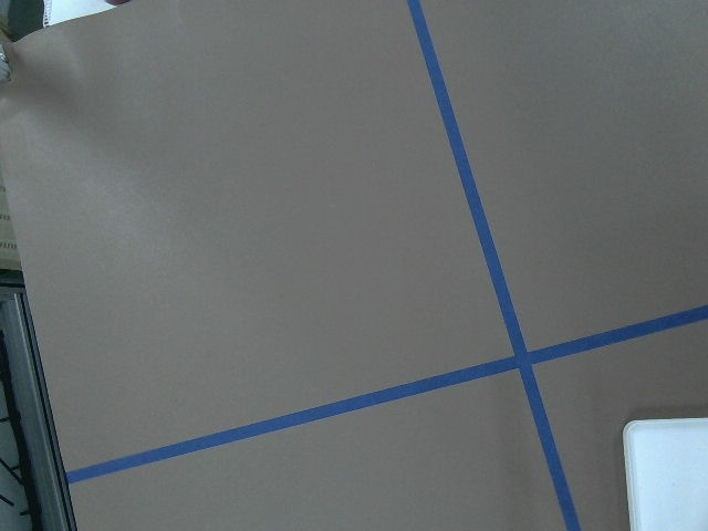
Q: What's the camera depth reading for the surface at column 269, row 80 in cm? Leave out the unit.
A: 44.8
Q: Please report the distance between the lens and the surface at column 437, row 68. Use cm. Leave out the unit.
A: 43.1
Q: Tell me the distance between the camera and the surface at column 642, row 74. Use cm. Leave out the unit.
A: 41.0
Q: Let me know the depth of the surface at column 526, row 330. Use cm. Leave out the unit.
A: 40.6
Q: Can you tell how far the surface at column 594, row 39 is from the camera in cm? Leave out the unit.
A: 41.7
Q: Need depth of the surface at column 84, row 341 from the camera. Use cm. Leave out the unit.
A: 44.9
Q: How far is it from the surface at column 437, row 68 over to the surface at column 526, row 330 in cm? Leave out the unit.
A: 22.8
